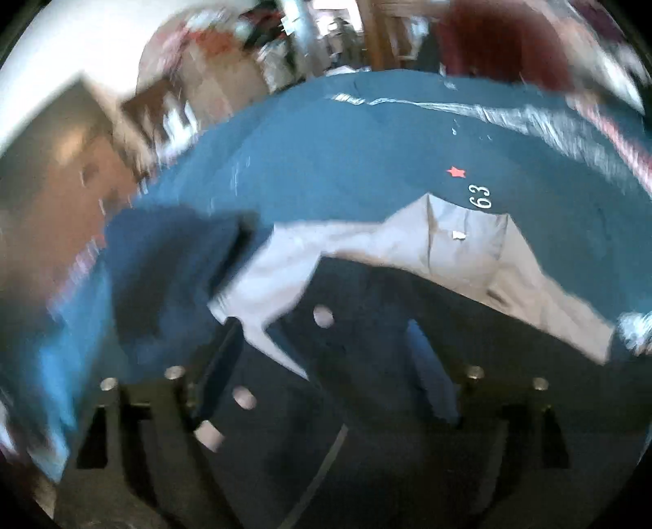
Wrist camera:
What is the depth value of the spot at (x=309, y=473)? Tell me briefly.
14.3 centimetres.
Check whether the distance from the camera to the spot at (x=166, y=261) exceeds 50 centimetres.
No
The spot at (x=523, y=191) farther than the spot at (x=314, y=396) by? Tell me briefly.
Around 7.1 centimetres deeper.
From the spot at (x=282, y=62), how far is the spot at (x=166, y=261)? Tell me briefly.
Roughly 202.9 centimetres.
